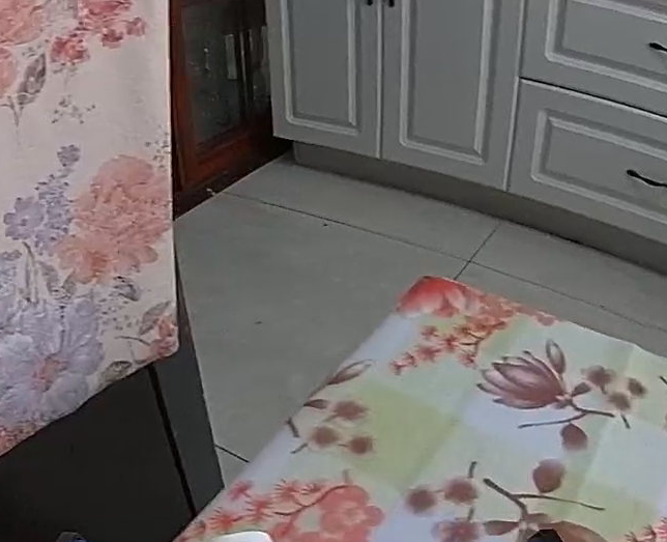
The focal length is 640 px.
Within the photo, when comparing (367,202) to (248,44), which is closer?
(367,202)

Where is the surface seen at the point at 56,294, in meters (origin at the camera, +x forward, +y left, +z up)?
(0.529, 0.244, -0.015)

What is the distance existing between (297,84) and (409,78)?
0.37 meters

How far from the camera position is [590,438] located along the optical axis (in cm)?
30.9

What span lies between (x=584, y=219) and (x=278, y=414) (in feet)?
3.18

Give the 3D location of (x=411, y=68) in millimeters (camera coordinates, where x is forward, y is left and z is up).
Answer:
(1649, -209, 545)

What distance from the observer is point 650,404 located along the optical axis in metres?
0.33

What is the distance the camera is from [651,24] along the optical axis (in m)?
1.25

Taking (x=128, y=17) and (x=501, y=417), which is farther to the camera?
(x=128, y=17)

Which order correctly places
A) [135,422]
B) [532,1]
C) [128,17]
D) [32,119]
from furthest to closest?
1. [532,1]
2. [135,422]
3. [128,17]
4. [32,119]

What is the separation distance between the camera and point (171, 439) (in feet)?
2.52

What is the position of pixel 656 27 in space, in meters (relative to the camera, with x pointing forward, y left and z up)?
(1.248, -0.723, 0.578)

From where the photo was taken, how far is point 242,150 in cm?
206.5

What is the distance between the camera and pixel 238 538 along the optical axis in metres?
0.22

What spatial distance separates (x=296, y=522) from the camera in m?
0.27

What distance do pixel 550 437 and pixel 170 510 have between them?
0.65 meters

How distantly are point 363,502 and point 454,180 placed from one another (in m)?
1.57

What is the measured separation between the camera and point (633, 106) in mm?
1367

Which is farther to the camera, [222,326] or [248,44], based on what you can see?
[248,44]

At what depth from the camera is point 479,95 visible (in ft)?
5.21

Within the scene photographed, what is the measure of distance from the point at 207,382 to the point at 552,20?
1.14 meters

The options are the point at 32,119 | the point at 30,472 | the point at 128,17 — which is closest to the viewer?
the point at 32,119

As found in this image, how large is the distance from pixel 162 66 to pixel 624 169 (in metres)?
1.25
